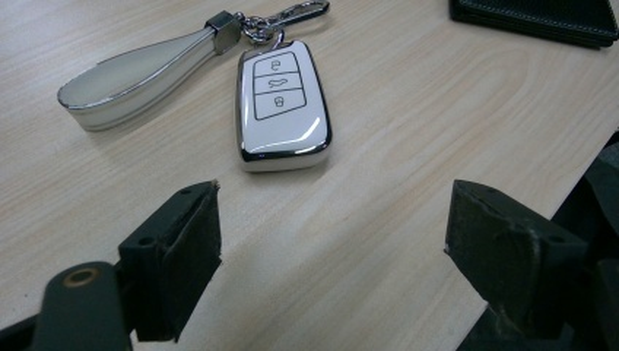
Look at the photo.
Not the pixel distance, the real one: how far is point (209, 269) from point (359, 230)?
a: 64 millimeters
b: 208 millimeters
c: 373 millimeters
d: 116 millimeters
a: 64 millimeters
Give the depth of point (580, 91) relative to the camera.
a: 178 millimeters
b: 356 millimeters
a: 178 millimeters
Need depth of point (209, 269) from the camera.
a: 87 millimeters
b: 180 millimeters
a: 87 millimeters
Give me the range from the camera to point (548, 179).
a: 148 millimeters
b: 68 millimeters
a: 148 millimeters
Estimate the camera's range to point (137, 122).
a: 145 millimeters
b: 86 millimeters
a: 145 millimeters
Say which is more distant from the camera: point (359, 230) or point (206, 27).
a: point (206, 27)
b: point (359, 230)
a: point (206, 27)
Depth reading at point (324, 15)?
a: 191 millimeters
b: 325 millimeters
a: 191 millimeters
